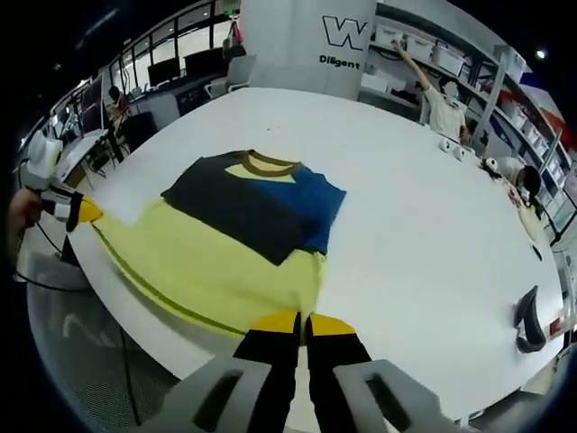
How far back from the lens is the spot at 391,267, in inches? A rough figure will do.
Roughly 11 inches from the viewpoint.
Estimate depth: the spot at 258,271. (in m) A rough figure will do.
Looks like 0.25 metres.
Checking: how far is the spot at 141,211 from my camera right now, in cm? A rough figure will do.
It's 30 centimetres away.
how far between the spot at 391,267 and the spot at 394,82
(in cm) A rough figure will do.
Roughly 230 centimetres in a straight line.
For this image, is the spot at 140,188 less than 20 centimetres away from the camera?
nope
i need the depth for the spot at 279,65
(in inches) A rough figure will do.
Estimated at 74 inches.
